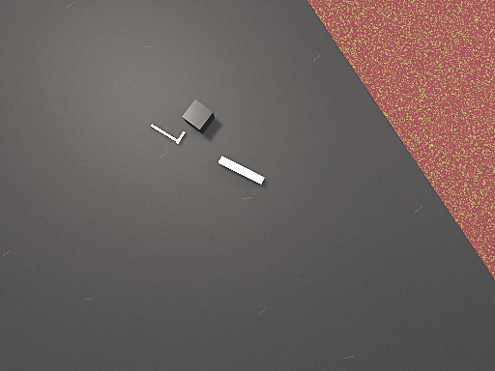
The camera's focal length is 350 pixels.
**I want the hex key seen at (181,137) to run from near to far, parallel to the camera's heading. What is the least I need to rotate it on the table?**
around 58°

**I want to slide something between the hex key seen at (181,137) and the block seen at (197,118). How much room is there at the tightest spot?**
around 1.2 centimetres

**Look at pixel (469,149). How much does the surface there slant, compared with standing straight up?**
around 90°

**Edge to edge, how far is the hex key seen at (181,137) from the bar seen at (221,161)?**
around 5.7 centimetres

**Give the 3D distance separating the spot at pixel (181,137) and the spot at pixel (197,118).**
around 3.9 centimetres

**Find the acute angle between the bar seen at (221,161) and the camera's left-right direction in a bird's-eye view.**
around 27°

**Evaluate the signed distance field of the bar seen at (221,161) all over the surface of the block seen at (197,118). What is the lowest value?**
around 4.0 centimetres

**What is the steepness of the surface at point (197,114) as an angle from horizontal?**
around 0°

